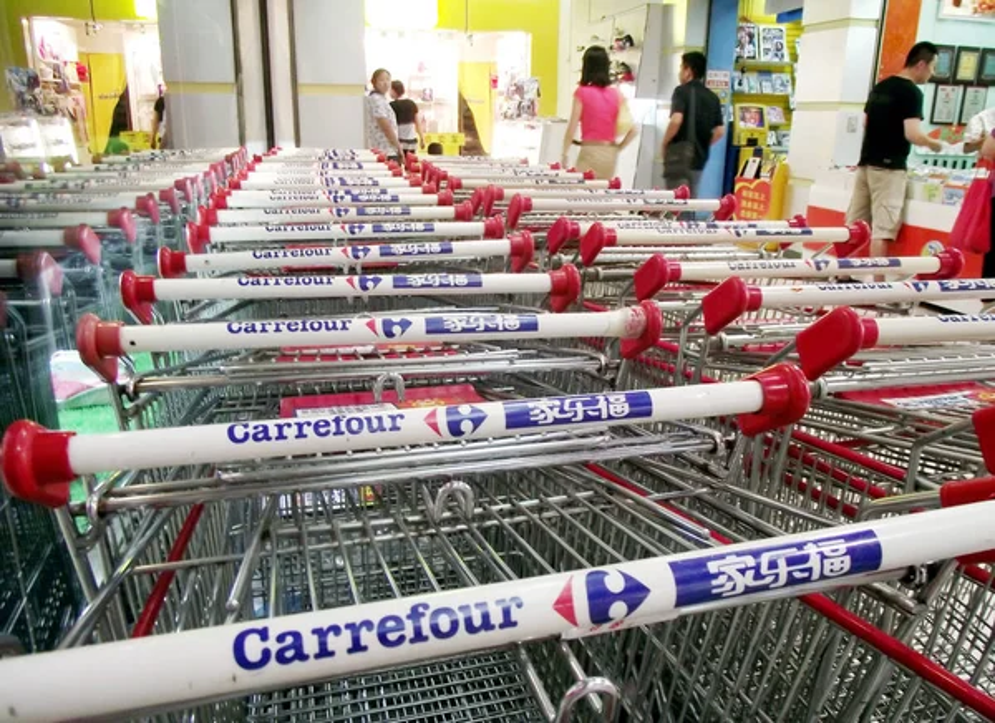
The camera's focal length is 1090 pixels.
**Question:** Taking 0.6m as the threshold, is the spot at pixel (385, 612) beyond it from the camera?
a: Yes
b: No
**Answer:** a

**Question:** How much distance lies between the shopping cart at (330, 198) and the spot at pixel (385, 612), point to point?
a: 1.60m
b: 0.93m
**Answer:** a

**Question:** Give me the depth of the shopping cart at (330, 198).
a: 0.44m
b: 2.79m
c: 1.51m
d: 0.81m
**Answer:** b

**Question:** How far from the camera would you say the spot at pixel (823, 339) is?
a: 3.08m
b: 0.96m
c: 1.72m
**Answer:** c

**Question:** How far off is the spot at pixel (367, 427) from whoever took this picture?
a: 0.21m
b: 1.58m
c: 0.81m
d: 0.41m
**Answer:** b

**Question:** I'd like the distance from the camera to the spot at pixel (135, 289).
a: 3.28m
b: 1.91m
**Answer:** b

**Question:** Judging from the image, how far is the spot at pixel (823, 339) from the spot at pixel (135, 289)?
a: 0.81m
b: 1.16m
**Answer:** b

